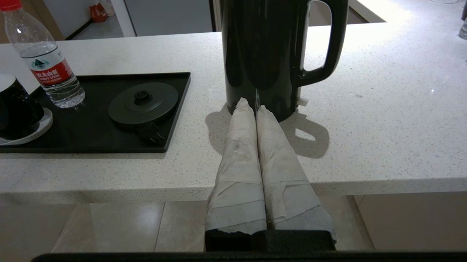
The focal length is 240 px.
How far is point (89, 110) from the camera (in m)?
0.488
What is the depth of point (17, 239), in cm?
97.2
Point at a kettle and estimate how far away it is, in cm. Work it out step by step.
Location: (262, 54)
Edge pixels: (223, 60), (339, 60)
Size in pixels = 339 - 223 = 116 px
True size: about 17.4 cm
Depth = focal length * true size / size in pixels = 240 * 17.4 / 116 = 36.0 cm
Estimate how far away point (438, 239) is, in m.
0.623
